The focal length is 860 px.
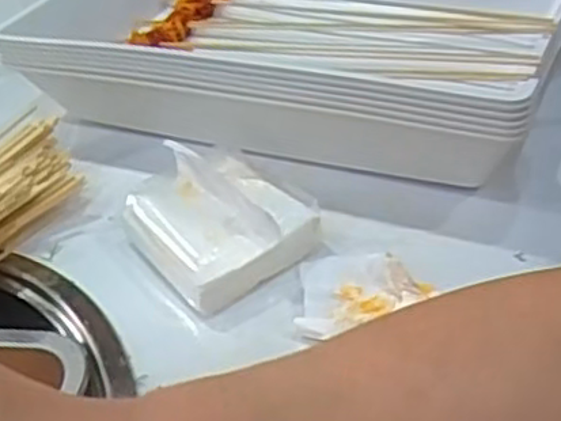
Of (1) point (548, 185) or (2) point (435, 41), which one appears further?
(2) point (435, 41)

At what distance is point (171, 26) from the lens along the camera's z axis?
70.8 centimetres

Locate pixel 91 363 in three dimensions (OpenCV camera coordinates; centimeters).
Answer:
(-10.2, 8.2, 47.1)

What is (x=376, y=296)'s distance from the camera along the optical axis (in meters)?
0.48

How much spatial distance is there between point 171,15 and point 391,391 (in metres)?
0.46

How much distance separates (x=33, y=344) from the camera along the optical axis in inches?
19.26

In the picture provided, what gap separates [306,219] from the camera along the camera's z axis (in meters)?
0.51

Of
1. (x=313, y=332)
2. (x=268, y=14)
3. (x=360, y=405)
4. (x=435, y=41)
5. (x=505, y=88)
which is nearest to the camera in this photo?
(x=360, y=405)

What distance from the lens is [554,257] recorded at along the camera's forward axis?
1.636ft

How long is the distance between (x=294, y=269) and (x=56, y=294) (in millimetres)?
143

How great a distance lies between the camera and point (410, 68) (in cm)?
60.5

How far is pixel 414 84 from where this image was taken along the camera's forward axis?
0.59 m

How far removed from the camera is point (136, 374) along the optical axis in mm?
461

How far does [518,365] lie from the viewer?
0.35 metres

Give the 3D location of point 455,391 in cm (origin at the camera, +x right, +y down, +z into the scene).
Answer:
(7.0, 7.2, 34.9)

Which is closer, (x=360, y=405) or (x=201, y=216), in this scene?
(x=360, y=405)

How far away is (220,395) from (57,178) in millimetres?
267

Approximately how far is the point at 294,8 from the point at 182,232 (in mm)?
280

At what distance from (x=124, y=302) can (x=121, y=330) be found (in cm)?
2.5

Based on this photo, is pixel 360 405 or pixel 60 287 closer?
pixel 360 405

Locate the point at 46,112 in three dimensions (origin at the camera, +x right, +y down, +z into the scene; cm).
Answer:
(-18.6, -7.8, 67.5)

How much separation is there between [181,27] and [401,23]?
0.19 m

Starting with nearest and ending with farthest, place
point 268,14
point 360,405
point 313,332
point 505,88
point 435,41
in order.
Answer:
1. point 360,405
2. point 313,332
3. point 505,88
4. point 435,41
5. point 268,14
